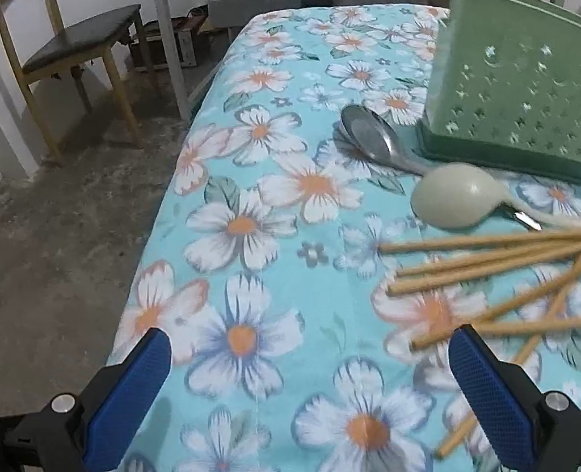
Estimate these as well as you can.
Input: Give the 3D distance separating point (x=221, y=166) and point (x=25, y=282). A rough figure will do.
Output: 895 mm
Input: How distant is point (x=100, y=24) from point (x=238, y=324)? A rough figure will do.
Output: 1183 mm
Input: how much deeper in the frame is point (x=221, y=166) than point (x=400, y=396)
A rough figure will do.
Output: 101 mm
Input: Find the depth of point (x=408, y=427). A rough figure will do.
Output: 143 mm
